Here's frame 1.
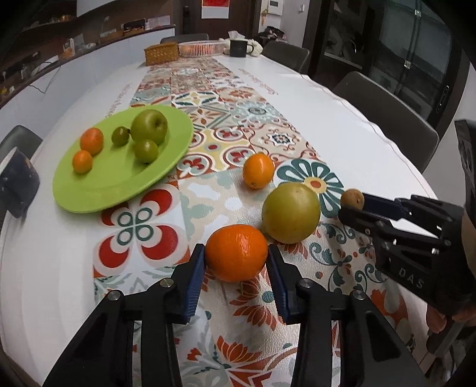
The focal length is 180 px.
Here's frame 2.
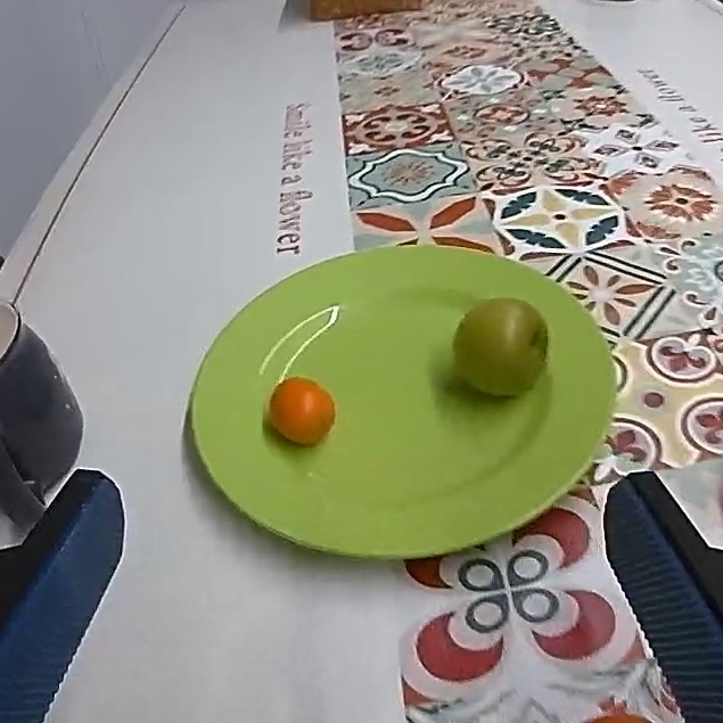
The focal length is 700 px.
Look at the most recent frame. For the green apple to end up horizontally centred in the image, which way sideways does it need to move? Left
